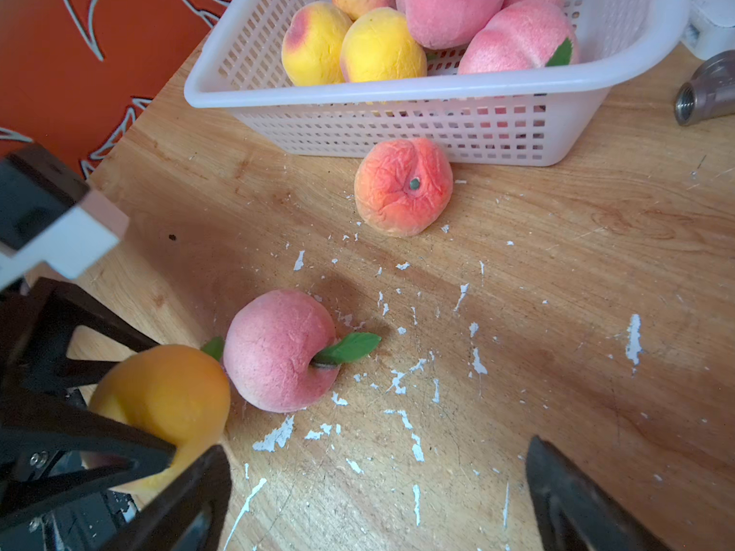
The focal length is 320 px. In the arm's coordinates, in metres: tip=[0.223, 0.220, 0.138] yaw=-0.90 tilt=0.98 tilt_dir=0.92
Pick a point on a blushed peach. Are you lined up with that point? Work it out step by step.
Blushed peach: pixel (403, 187)
Going straight down, the gripper lands at: (449, 458)
Error right in the image ≈ -0.007 m
Error up in the image ≈ 0.151 m
Image right, in the arm's axes = (cos(yaw), sin(yaw)) = (cos(-0.90), sin(-0.90)) = (0.622, -0.783)
Image up, in the arm's axes = (-sin(yaw), cos(yaw)) = (0.783, 0.622)
Move = error right × image right + error up × image up = -0.007 × (0.622, -0.783) + 0.151 × (0.783, 0.622) = (0.114, 0.099) m
Target = tip + move = (0.223, 0.220) + (0.114, 0.099) = (0.337, 0.319) m
Distance to move = √(0.114² + 0.099²) = 0.151 m
Lined up (within 0.02 m)? 0.151 ≥ 0.02, so no
